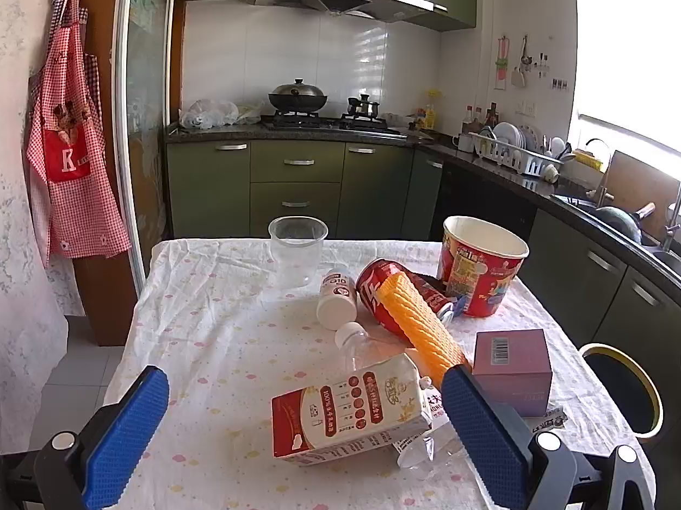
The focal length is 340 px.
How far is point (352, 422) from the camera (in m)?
0.210
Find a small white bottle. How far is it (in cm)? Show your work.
Pixel: (337, 299)
Edges: (319, 298), (356, 298)
Apparent span = 356 - 319 = 37 px
Actual span: about 4.1 cm
Distance from the camera = focal length * actual span / apparent span = 340 * 4.1 / 37 = 37.7 cm
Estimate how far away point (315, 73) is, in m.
1.760
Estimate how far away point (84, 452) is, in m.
0.062
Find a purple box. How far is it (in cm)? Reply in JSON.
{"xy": [513, 363], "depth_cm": 24.7}
